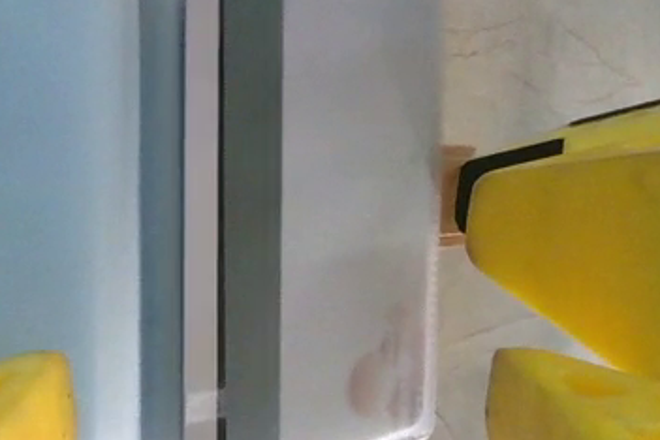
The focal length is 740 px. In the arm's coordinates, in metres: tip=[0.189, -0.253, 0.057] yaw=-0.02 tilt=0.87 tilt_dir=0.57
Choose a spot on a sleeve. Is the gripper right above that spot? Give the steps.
Sleeve: pixel (158, 222)
Spot straight below the gripper: (146, 338)
Error right in the picture ≈ 0.002 m
Error up in the picture ≈ 0.018 m
Picture right, in the arm's axes = (cos(yaw), sin(yaw)) = (cos(-0.02), sin(-0.02)) = (1.000, -0.020)
Picture up, in the arm's axes = (-sin(yaw), cos(yaw)) = (0.020, 1.000)
Move = error right · picture right + error up · picture up = 0.002 · (1.000, -0.020) + 0.018 · (0.020, 1.000) = (0.002, 0.018) m
Goal = tip + move = (0.189, -0.253) + (0.002, 0.018) = (0.191, -0.235) m
Length of the move = √(0.002² + 0.018²) = 0.018 m
Lined up (within 0.02 m)? 0.018 < 0.02, so yes
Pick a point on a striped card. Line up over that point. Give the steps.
Striped card: pixel (322, 222)
Spot straight below the gripper: (146, 338)
Error right in the picture ≈ 0.034 m
Error up in the picture ≈ 0.015 m
Picture right, in the arm's axes = (cos(yaw), sin(yaw)) = (cos(-0.02), sin(-0.02)) = (1.000, -0.020)
Picture up, in the arm's axes = (-sin(yaw), cos(yaw)) = (0.020, 1.000)
Move = error right · picture right + error up · picture up = 0.034 · (1.000, -0.020) + 0.015 · (0.020, 1.000) = (0.034, 0.014) m
Goal = tip + move = (0.189, -0.253) + (0.034, 0.014) = (0.223, -0.239) m
Length of the move = √(0.034² + 0.014²) = 0.037 m
Lined up before moving (within 0.02 m)? 0.037 ≥ 0.02, so no
